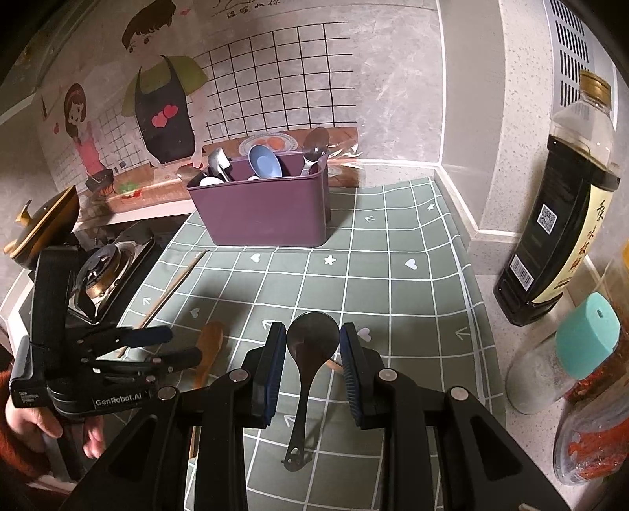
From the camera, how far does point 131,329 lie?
7.25 inches

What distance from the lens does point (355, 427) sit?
160 millimetres

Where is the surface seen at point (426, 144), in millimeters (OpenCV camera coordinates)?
(193, -211, 345)

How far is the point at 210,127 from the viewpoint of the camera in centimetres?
38.6

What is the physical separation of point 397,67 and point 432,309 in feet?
1.17

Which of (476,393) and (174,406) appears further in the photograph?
(476,393)

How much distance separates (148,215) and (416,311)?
0.62 meters

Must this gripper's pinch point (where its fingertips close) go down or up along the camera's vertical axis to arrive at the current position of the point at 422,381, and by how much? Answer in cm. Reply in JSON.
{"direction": "down", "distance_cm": 6.3}

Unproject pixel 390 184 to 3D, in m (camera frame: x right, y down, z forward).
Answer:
(0.138, -0.148, 0.400)

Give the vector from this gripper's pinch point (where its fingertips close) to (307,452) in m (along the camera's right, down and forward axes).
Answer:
(-0.006, 0.109, 0.020)

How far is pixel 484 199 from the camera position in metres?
0.21

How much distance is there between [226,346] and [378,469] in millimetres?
186

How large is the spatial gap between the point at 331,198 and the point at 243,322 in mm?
261

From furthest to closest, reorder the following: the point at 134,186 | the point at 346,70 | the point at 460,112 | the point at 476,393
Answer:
the point at 134,186 → the point at 346,70 → the point at 460,112 → the point at 476,393

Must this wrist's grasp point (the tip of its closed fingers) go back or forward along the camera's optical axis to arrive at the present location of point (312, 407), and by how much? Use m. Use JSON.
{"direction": "forward", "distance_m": 0.048}

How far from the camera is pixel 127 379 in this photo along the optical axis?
10.9 centimetres

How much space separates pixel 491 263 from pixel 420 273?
9.7cm

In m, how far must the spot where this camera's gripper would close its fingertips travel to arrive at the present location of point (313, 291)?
0.14

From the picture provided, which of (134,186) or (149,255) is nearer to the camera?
(149,255)

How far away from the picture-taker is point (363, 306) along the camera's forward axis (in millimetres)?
249

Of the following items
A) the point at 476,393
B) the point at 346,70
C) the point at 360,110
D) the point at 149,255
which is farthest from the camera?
the point at 149,255

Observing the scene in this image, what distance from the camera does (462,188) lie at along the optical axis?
27.2cm

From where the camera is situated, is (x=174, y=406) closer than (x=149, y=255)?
Yes

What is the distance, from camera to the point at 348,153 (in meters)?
0.39

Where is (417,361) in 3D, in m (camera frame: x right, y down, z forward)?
(0.095, 0.086, 0.195)

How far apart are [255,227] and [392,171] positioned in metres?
0.26

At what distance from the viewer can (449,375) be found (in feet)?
0.58
